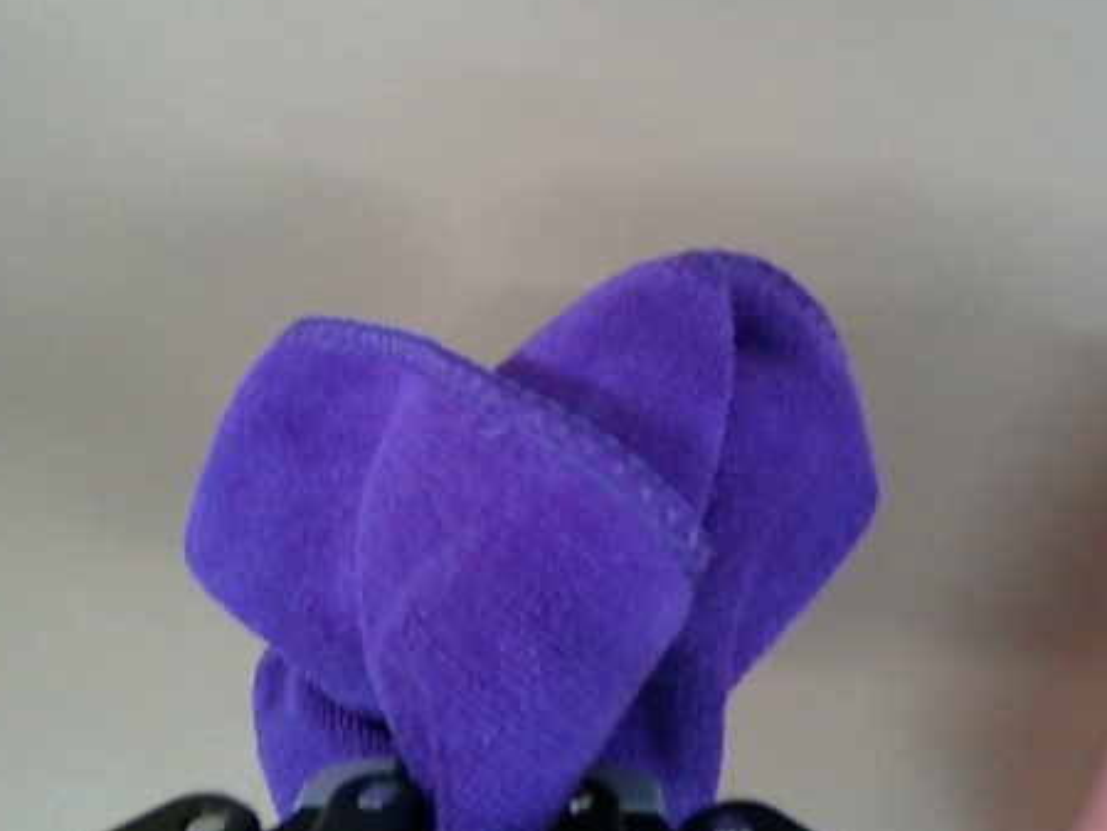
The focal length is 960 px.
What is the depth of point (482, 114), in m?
0.303
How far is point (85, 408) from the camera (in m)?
0.343
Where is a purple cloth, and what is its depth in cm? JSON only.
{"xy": [514, 573], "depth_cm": 11.9}
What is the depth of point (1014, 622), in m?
0.361
